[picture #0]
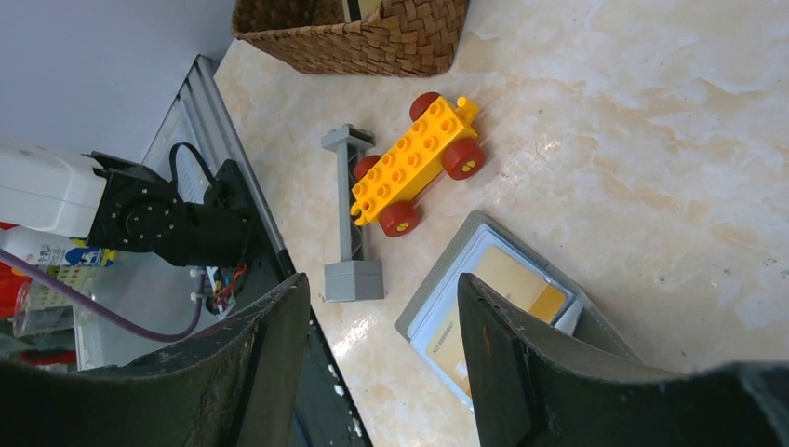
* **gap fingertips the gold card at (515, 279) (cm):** 11.3
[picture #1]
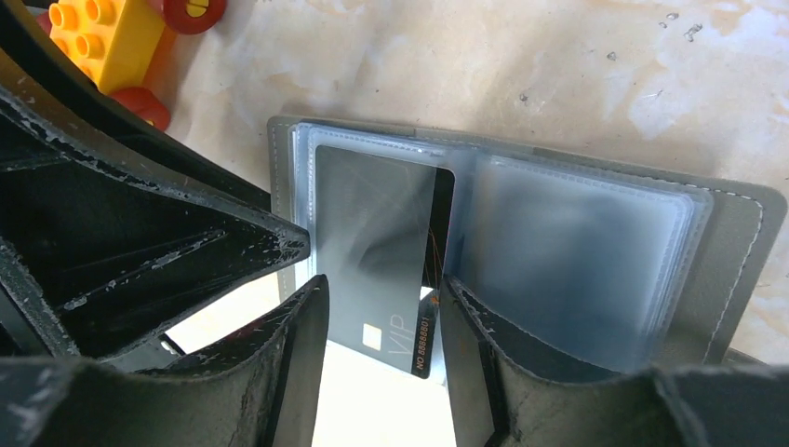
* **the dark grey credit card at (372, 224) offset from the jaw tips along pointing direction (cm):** 1.5
